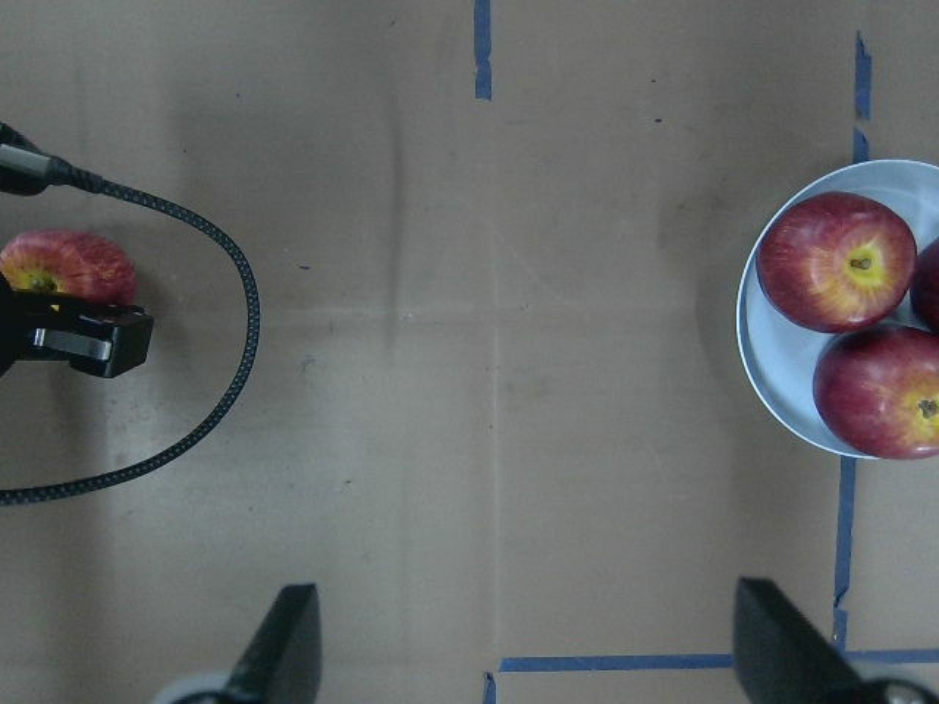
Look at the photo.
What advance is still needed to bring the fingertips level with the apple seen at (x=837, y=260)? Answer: 212 mm
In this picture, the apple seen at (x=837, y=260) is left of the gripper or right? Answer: right
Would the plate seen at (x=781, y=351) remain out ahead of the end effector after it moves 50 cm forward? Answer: nope
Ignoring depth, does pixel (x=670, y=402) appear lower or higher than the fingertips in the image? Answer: higher
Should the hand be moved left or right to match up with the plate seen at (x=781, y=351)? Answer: right
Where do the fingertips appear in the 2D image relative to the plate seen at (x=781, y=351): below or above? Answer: below
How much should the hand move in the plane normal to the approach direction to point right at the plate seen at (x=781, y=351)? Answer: 179 mm to the right, 32 mm up
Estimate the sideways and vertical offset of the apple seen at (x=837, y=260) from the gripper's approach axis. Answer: 179 mm to the right, 86 mm up
